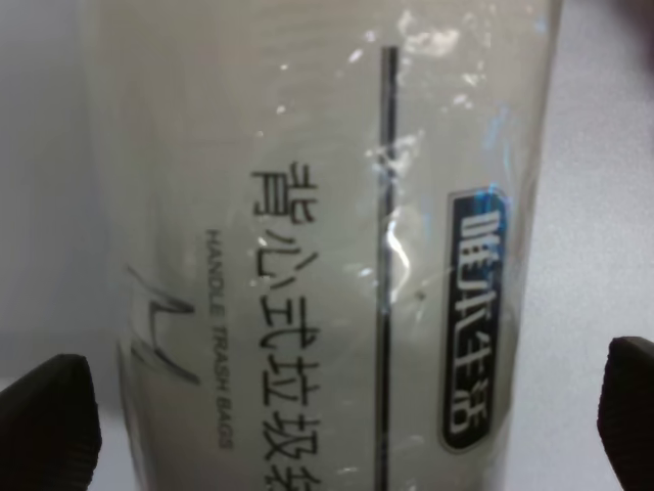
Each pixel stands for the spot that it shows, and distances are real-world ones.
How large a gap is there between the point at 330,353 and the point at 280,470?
0.68 inches

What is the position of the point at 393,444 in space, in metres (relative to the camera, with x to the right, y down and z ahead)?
(0.008, 0.024, 0.077)

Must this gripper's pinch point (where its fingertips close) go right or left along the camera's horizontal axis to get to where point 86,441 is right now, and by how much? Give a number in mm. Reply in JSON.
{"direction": "left", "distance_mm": 48}

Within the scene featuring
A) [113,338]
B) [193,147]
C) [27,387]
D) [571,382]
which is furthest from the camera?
[571,382]

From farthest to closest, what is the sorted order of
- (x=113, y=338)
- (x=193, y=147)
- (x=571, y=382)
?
(x=571, y=382) > (x=113, y=338) > (x=193, y=147)

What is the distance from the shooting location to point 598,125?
0.442 ft

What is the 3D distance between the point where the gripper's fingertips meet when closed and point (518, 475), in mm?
69

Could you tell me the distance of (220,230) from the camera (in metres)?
0.068

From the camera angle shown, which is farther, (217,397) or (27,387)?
(27,387)

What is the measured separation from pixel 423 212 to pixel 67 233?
81 mm

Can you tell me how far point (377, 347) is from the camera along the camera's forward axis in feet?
0.237

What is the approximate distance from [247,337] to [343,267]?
14 mm

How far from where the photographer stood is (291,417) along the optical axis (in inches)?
2.94

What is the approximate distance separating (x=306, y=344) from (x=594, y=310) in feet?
0.336

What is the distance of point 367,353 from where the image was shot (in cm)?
7.2

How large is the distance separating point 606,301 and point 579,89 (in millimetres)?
51

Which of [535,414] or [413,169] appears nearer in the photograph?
[413,169]

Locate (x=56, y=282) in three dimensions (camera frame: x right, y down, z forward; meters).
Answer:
(-0.054, 0.007, 0.125)

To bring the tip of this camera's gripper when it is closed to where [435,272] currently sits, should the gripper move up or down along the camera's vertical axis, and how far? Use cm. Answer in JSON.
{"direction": "up", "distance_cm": 2.5}

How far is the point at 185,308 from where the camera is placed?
0.239 feet

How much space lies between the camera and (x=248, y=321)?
7.0cm

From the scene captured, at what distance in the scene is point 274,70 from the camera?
0.062 m

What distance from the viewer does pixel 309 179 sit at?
0.065 m

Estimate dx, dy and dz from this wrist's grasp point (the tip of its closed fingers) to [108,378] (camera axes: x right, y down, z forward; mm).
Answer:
(-51, 0, 13)

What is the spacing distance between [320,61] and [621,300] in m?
0.117

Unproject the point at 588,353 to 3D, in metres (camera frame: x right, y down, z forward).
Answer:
(0.063, 0.026, 0.153)

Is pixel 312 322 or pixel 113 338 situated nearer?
pixel 312 322
